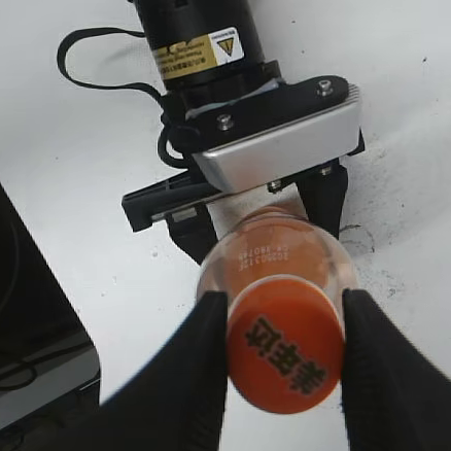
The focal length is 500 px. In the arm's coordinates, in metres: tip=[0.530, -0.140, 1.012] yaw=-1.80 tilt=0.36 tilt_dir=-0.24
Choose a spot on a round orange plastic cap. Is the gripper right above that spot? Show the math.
Round orange plastic cap: pixel (286, 349)
Where the gripper would land: (286, 333)
Gap right in the picture ≈ 0.000 m
Gap up in the picture ≈ -0.001 m
Picture right, in the arm's axes = (cos(yaw), sin(yaw)) = (cos(-1.80), sin(-1.80)) = (-0.227, -0.974)
Picture up, in the arm's axes = (-sin(yaw), cos(yaw)) = (0.974, -0.227)
Move = gap right * picture right + gap up * picture up = 0.000 * (-0.227, -0.974) + (-0.001) * (0.974, -0.227) = (-0.001, 0.000) m
New position = tip + move = (0.530, -0.140) + (-0.001, 0.000) = (0.529, -0.140) m
Distance to move = sqrt((-0.001)^2 + 0.000^2) = 0.001 m
Lined up (within 0.02 m)? 0.001 < 0.02, so yes
